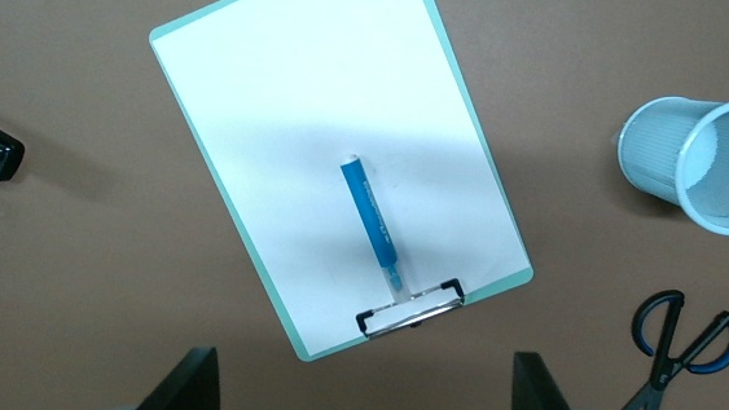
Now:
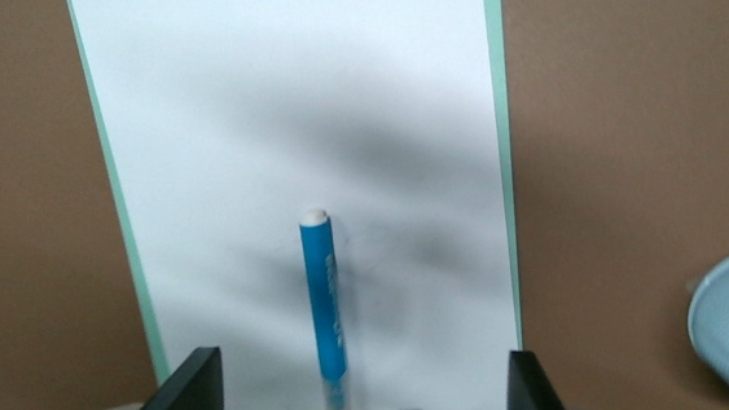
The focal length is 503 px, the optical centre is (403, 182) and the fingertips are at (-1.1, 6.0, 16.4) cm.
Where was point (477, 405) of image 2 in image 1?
[494, 263]
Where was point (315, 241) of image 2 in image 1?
[353, 173]
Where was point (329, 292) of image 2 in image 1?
[372, 205]
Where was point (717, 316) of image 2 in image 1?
[638, 155]
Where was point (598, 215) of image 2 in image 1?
[536, 109]
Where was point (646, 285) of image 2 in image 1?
[584, 148]
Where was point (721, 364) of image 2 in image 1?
[655, 187]
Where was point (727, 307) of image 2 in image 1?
[642, 147]
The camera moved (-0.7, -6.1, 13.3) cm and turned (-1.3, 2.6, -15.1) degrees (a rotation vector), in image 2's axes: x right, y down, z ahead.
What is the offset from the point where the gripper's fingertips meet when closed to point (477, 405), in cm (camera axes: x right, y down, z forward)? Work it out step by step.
Same point in image 1: (494, 263)
Lens distortion: small
With the camera's turn undone = (494, 263) rotated by (1.3, -2.6, 15.1) degrees = (448, 269)
Shift in y = 269 − 405 = -136 px
Pixels from centre = 269 − 182 = 87 px
Depth = (focal length × move down − pixels from centre × move ahead) / shift = (503 × (-6.1) − 87 × 13.3) / (-136) = (-3068.3 − 1157.1) / (-136) = -4225.4 / (-136) = 31.1 cm
Right of the camera = (x − centre x) × depth / focal length = (477 − 403) × 31.1 / 503 = 4.6 cm
Down from the camera = (y − centre y) × depth / focal length = (405 − 182) × 31.1 / 503 = 13.8 cm
From the fingertips = (right, down, depth) − fingertips = (4.6, 13.8, 31.1) − (-1.1, 6.0, 16.4) = (5.7, 7.8, 14.7) cm
Would the fingertips close on that exact spot? no
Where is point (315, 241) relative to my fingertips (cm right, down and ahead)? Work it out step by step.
Same point in image 1: (353, 173)
Lens distortion: small
With the camera's turn undone = (353, 173) rotated by (1.3, -2.6, 15.1) degrees = (336, 146)
Shift in y = 146 − 241 = -95 px
Pixels from centre = 146 − 182 = -36 px
Depth = (focal length × move down − pixels from centre × move ahead) / shift = (503 × (-6.1) − (-36) × 13.3) / (-95) = (-3068.3 − (-478.8)) / (-95) = -2589.5 / (-95) = 27.3 cm
Right of the camera = (x − centre x) × depth / focal length = (315 − 403) × 27.3 / 503 = -4.8 cm
Down from the camera = (y − centre y) × depth / focal length = (241 − 182) × 27.3 / 503 = 3.2 cm
From the fingertips = (right, down, depth) − fingertips = (-4.8, 3.2, 27.3) − (-1.1, 6.0, 16.4) = (-3.7, -2.8, 10.9) cm
Would the fingertips close on that exact spot? no
